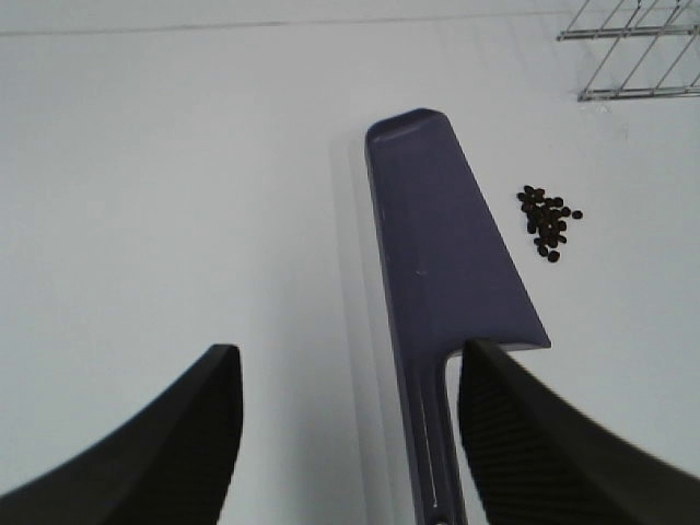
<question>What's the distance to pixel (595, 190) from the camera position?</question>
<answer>46.7 cm.</answer>
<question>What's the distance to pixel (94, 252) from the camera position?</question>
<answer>39.6 cm.</answer>
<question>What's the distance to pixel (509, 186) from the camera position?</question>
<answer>45.9 cm.</answer>
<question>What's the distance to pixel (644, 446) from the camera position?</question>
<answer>38.3 cm.</answer>
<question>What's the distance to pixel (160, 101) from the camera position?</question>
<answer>45.6 cm.</answer>
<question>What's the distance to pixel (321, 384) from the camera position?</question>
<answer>37.5 cm.</answer>
